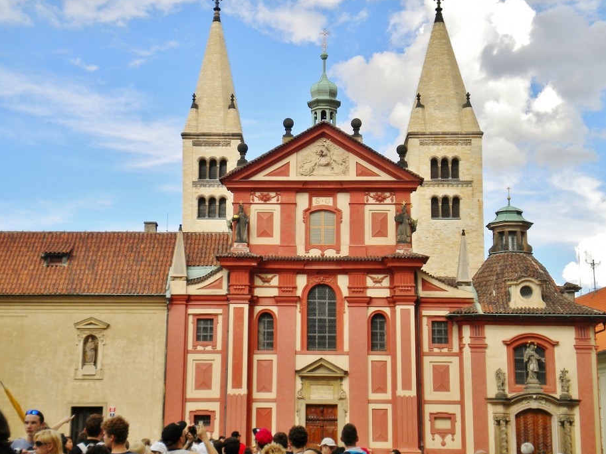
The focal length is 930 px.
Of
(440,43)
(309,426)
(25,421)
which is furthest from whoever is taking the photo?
(440,43)

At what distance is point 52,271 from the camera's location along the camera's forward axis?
3999 centimetres

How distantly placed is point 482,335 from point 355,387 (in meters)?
5.70

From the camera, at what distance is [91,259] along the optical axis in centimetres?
4061

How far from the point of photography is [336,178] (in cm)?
3939

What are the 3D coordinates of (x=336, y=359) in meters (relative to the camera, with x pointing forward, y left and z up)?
(37.76, -1.37, -5.41)

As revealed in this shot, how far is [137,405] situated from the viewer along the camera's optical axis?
37.8m

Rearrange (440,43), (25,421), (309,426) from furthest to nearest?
(440,43)
(309,426)
(25,421)

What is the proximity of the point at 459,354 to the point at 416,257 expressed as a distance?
4.41m

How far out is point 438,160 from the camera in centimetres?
6607

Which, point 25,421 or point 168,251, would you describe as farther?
point 168,251

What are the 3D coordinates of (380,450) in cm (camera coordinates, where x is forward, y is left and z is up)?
(3686, -308, -890)

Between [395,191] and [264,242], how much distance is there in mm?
5962

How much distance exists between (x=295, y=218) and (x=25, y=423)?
27341 mm

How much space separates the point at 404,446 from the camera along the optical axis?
120 ft

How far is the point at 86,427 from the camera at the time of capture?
1141cm

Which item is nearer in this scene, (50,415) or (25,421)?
(25,421)

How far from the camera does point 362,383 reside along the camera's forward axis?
123 ft

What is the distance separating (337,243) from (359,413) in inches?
279

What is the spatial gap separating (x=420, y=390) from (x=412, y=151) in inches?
1233

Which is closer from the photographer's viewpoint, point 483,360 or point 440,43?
point 483,360

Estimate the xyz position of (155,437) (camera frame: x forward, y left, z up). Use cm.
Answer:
(3762, 597, -853)

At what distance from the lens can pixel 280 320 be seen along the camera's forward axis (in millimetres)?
38112
